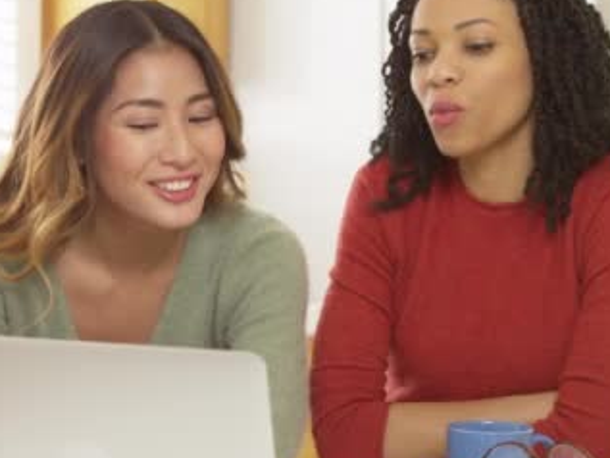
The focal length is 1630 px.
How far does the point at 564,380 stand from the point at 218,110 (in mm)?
521

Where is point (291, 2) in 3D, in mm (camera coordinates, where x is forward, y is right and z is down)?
(3836, -32, -531)

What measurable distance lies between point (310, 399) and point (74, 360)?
844 mm

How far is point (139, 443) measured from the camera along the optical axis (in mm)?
1232

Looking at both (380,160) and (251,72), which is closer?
(380,160)

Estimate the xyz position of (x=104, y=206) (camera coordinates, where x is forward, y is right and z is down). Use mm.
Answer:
(2034, -250, -28)

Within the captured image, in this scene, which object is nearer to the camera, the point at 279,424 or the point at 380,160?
the point at 279,424

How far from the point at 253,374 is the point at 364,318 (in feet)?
2.75

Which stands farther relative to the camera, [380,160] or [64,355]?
[380,160]

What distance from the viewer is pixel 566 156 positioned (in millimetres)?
2044

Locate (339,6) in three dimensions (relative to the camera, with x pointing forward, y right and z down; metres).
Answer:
(3.71, 0.08, -0.50)

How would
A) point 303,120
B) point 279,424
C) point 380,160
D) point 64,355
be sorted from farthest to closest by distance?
1. point 303,120
2. point 380,160
3. point 279,424
4. point 64,355

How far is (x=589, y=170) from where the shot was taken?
6.77 feet

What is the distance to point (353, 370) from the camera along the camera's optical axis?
1.99 m

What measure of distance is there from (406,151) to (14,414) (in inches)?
38.3

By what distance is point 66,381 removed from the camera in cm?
124

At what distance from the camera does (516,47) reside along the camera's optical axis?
2027mm

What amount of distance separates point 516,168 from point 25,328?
2.12ft

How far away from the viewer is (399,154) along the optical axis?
7.04ft

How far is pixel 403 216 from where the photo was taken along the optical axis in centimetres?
209

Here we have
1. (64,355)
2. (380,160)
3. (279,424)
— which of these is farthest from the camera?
(380,160)

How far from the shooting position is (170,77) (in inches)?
74.6

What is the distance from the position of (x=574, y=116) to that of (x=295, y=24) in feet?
6.08
